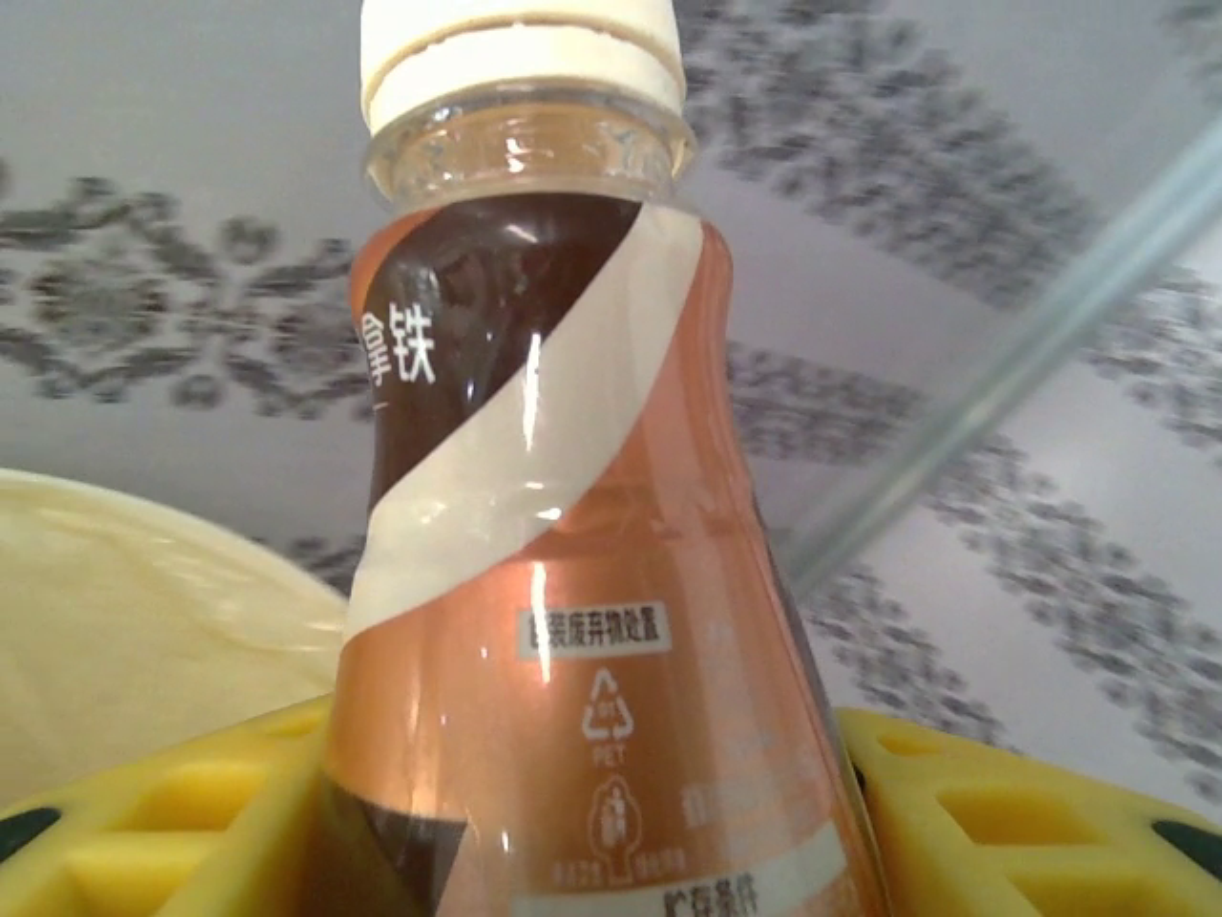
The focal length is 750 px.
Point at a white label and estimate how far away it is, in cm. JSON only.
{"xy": [604, 631], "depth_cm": 6.1}
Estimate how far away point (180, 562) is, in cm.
21.0
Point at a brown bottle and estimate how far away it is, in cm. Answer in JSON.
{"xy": [583, 725], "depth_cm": 5.9}
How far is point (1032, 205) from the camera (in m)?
0.38
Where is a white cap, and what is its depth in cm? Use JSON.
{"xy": [426, 48], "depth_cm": 7.5}
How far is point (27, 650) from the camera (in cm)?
21.9
